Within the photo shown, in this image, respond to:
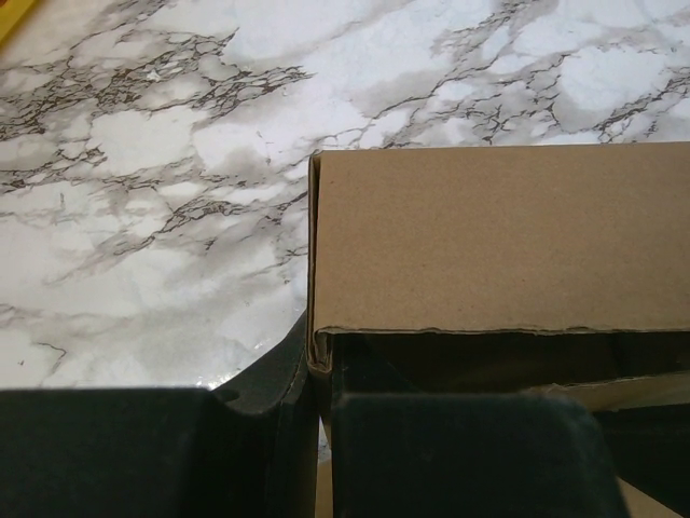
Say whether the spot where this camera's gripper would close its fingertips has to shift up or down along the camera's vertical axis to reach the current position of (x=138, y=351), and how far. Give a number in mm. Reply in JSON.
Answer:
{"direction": "down", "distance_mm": 22}

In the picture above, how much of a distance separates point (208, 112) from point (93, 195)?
0.076m

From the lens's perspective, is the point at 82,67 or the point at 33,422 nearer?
the point at 33,422

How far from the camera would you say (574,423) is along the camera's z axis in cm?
3.3

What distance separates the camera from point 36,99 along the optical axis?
0.787 feet

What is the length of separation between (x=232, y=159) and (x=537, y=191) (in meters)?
0.169

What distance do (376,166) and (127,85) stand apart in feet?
0.672

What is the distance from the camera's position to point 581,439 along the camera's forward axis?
1.27 inches

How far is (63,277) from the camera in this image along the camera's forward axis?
208 millimetres

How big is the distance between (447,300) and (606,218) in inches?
1.76

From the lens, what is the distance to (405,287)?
0.287ft

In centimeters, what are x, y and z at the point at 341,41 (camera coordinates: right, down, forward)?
(-0.4, -13.3, 25.1)

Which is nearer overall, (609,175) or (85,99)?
(609,175)

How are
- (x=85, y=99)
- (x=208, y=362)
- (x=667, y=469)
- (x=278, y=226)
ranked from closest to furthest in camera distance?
(x=667, y=469) < (x=208, y=362) < (x=278, y=226) < (x=85, y=99)

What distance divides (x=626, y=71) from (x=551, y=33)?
0.159ft

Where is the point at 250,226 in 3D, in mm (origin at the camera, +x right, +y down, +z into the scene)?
(-49, -19, 215)

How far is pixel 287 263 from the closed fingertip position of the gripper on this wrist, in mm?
67

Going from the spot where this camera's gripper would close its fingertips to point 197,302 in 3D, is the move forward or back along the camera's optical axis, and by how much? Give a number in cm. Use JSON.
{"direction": "forward", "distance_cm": 5.4}

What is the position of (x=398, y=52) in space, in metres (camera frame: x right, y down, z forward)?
(0.030, -0.125, 0.248)

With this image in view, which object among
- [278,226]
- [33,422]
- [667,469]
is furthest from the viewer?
[278,226]

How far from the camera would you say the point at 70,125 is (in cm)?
23.4

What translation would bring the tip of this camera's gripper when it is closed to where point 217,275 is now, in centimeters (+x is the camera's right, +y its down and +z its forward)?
(-5.8, -1.3, 5.8)

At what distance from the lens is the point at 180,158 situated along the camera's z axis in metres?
0.227

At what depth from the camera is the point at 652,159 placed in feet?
0.353

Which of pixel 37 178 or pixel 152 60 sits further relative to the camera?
pixel 152 60

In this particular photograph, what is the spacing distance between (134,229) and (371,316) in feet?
0.577

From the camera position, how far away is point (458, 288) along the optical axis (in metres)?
0.087
